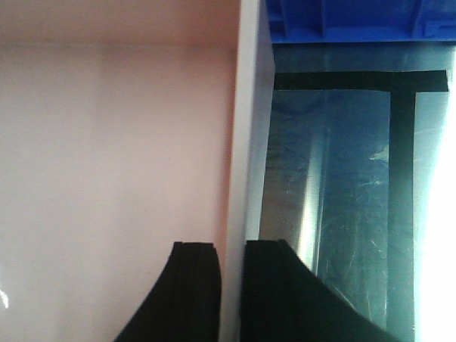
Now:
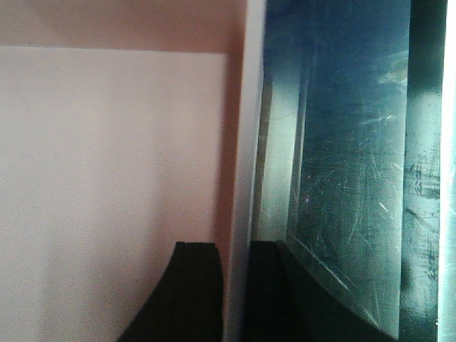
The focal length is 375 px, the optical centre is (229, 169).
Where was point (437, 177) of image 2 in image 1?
[410, 224]
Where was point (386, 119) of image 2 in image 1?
[375, 183]
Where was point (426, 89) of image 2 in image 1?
[403, 167]
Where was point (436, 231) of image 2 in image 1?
[410, 261]
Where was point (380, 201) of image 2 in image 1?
[371, 239]
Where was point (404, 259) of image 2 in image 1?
[388, 280]
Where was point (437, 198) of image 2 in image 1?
[411, 238]
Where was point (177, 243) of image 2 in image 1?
on the gripper
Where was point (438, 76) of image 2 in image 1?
[411, 159]
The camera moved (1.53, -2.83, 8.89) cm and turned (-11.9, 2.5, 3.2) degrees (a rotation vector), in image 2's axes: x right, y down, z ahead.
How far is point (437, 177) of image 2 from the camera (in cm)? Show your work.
Match in image 1: (410, 224)
Lens distortion: small
Without the rotation = (410, 224) rotated by (11.9, -2.5, -3.2) degrees = (390, 136)
Parallax in x = 390 - 437 = -47 px
Pixels from centre = 390 - 229 = 161 px
Depth = (focal length * move right - pixels from centre * move ahead) / parallax = (375 * 1.53 - 161 * 8.89) / (-47) = (573.75 - 1431.29) / (-47) = -857.54 / (-47) = 18.2 cm
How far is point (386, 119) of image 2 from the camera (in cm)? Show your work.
Match in image 1: (375, 183)
Lens distortion: small
Without the rotation = (375, 183) rotated by (11.9, -2.5, -3.2) degrees = (357, 97)
Parallax in x = 357 - 386 = -29 px
Pixels from centre = 357 - 229 = 128 px
Depth = (focal length * move right - pixels from centre * move ahead) / parallax = (375 * 1.53 - 128 * 8.89) / (-29) = (573.75 - 1137.92) / (-29) = -564.17 / (-29) = 19.5 cm
